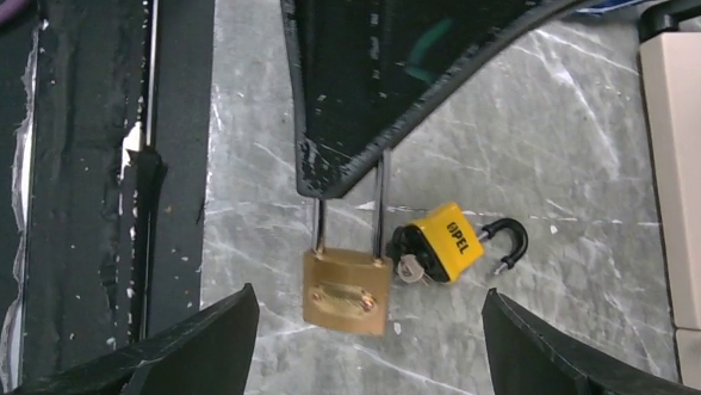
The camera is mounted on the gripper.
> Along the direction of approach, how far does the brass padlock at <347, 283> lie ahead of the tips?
0.8 centimetres
